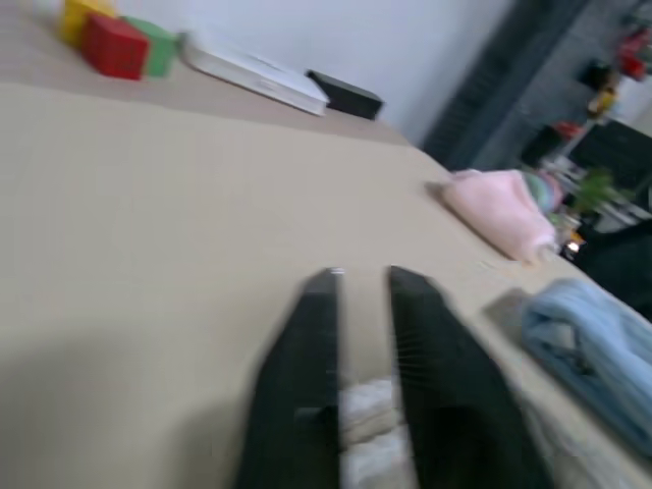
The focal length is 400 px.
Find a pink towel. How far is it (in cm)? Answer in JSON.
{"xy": [494, 203], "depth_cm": 51.7}
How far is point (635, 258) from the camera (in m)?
0.833
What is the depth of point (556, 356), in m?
0.315
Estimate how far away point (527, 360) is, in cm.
31.3
